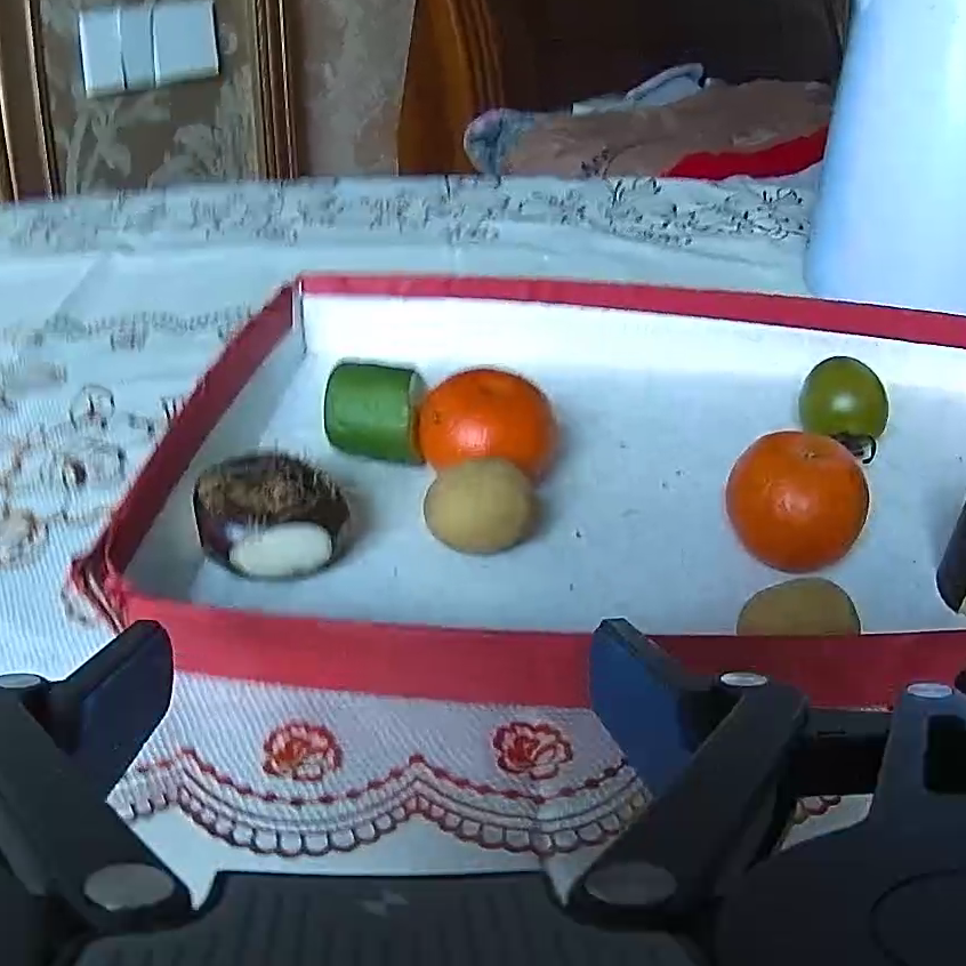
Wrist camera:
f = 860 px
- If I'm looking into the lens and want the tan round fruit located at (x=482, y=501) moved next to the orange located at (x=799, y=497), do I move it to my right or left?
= left
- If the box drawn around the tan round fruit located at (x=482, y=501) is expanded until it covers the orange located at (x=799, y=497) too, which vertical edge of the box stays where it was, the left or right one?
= left
